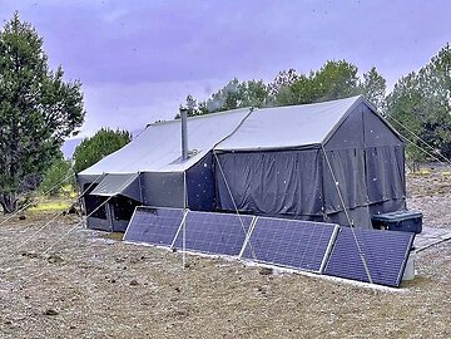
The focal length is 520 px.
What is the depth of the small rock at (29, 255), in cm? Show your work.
Edges: (21, 254), (38, 255)
Actual size ≈ 28.0 cm
Apparent size = √((38 − 21)² + (255 − 254)²) = 17 px
Depth = focal length × actual size ÷ apparent size = 520 × 28.0 ÷ 17 = 856.5 cm
